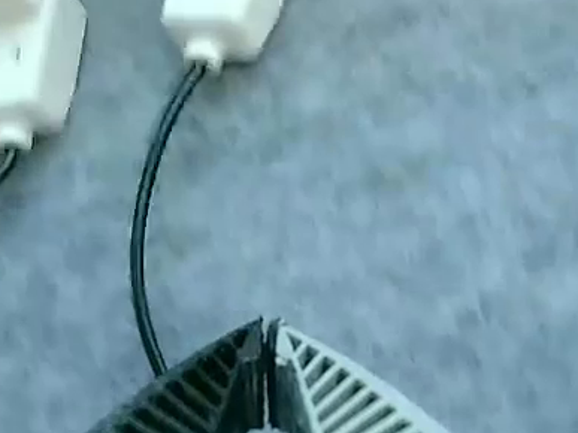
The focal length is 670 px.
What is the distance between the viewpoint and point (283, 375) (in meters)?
0.115

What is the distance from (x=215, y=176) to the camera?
0.194m

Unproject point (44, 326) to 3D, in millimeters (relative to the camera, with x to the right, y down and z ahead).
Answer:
(-69, 31, 191)

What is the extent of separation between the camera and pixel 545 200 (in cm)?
16.2

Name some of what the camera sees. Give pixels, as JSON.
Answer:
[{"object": "trailing black cords", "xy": [138, 239]}]

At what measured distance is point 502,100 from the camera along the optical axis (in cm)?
17.7

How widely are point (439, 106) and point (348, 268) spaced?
0.051 metres

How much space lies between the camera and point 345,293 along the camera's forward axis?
0.167 metres

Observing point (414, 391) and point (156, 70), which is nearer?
point (414, 391)

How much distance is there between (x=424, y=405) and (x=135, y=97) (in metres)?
0.130

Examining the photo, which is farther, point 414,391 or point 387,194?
point 387,194

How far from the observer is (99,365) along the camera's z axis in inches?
7.09

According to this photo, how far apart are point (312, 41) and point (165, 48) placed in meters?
0.050

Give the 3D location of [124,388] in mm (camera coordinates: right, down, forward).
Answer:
(-43, 45, 175)

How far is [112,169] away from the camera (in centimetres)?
20.6

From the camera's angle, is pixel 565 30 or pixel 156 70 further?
pixel 156 70

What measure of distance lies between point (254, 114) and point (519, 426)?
0.365ft

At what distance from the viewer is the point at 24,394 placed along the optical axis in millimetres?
183
